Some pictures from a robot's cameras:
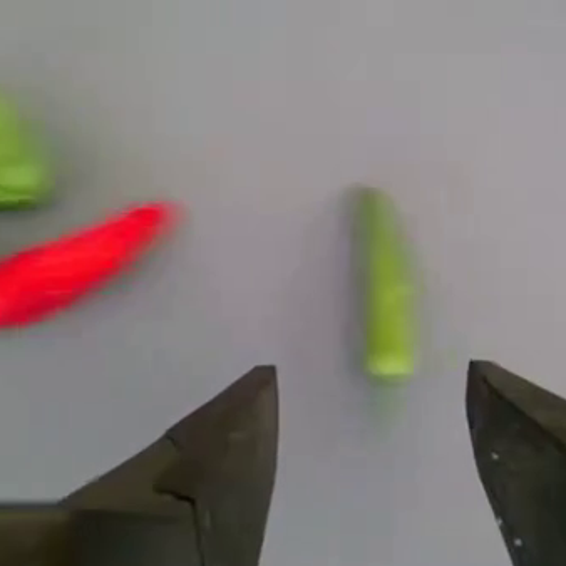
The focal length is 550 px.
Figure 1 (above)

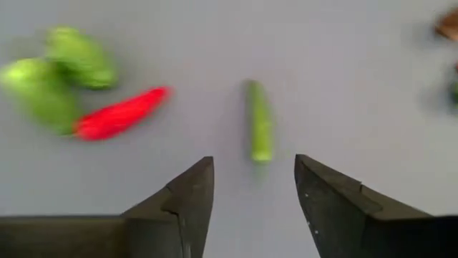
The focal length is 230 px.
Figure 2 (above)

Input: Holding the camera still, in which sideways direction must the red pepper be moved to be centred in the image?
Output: right
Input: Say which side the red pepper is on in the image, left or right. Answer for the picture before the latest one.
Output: left
